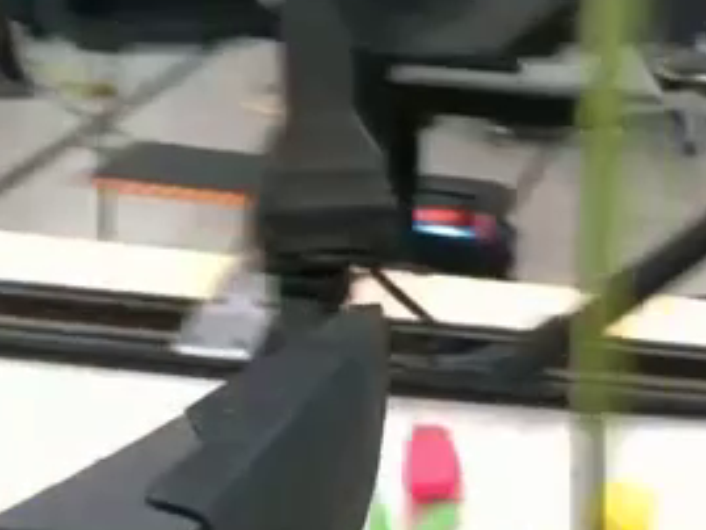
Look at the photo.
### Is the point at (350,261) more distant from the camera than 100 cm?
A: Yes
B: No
B: No

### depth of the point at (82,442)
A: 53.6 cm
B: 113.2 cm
A: 53.6 cm

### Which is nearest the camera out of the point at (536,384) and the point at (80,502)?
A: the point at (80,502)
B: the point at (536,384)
A: the point at (80,502)

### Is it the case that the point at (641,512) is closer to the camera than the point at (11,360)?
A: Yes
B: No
A: Yes

